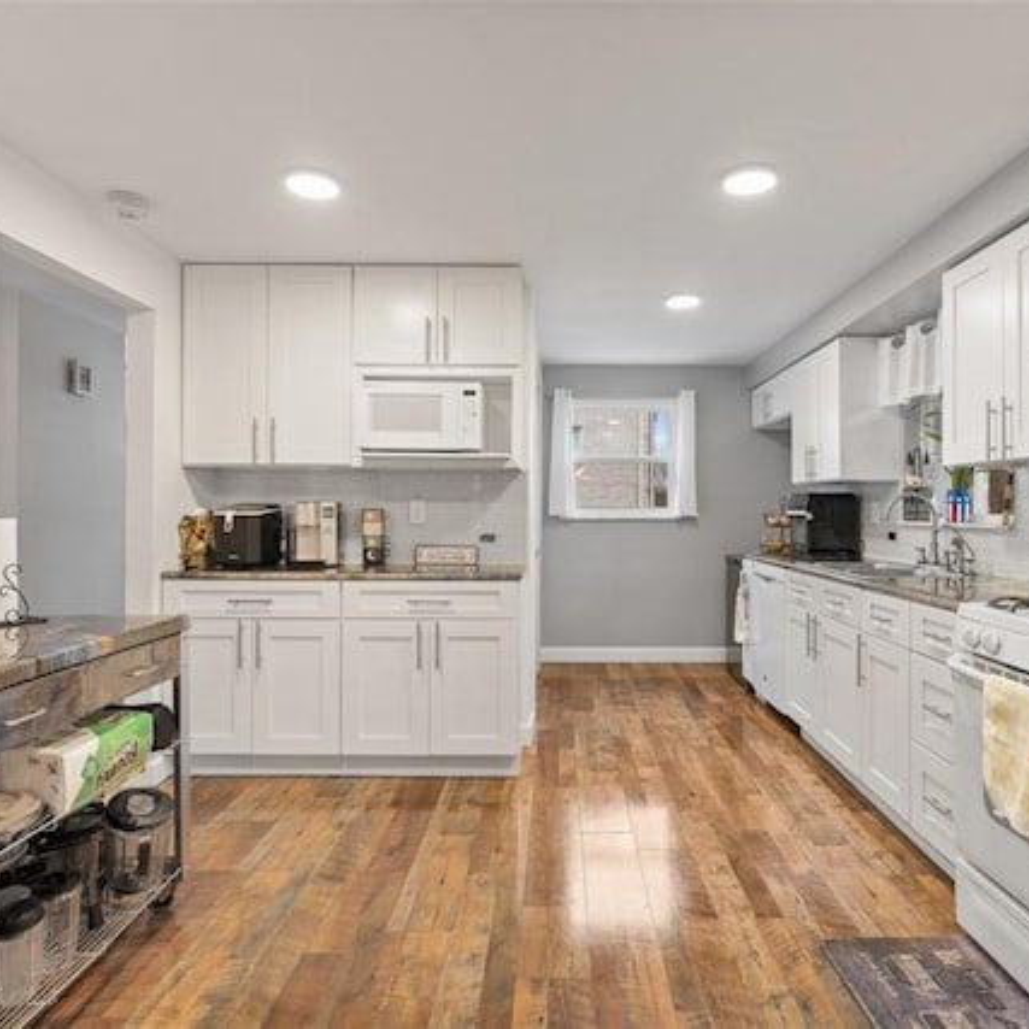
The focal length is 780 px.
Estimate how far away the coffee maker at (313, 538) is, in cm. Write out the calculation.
Edge pixels: (313, 500), (313, 567)
Actual size ≈ 31.6 cm
Size in the image = 567 − 500 = 67 px
Depth = focal length × actual size ÷ size in the image = 780 × 31.6 ÷ 67 = 367.9 cm
